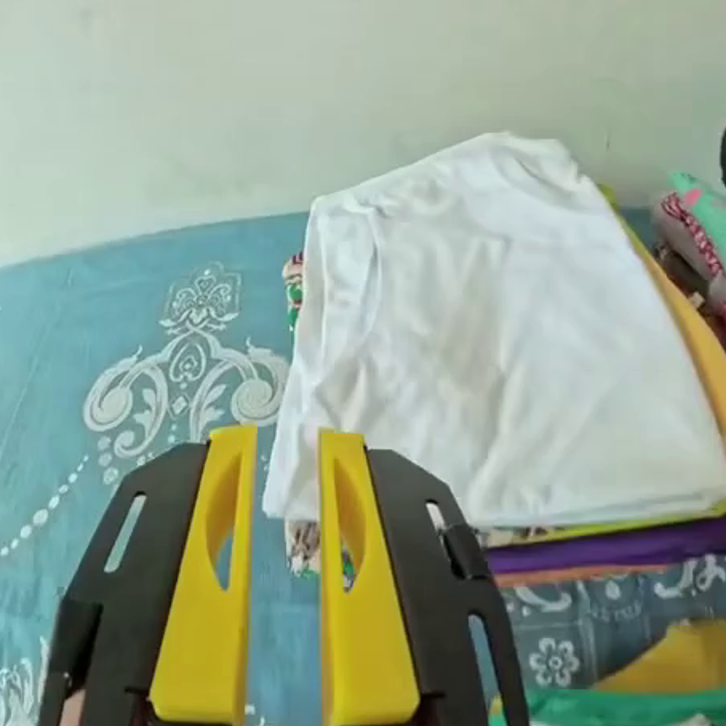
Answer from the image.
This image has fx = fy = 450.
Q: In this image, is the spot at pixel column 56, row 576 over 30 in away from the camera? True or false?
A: False
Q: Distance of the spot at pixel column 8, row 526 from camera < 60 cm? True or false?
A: True
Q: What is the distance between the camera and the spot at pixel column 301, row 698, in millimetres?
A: 270 mm
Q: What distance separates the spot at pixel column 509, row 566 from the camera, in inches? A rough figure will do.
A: 11 in
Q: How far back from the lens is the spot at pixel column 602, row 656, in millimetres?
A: 275 mm
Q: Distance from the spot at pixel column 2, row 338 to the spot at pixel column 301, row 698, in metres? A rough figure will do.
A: 0.70 m
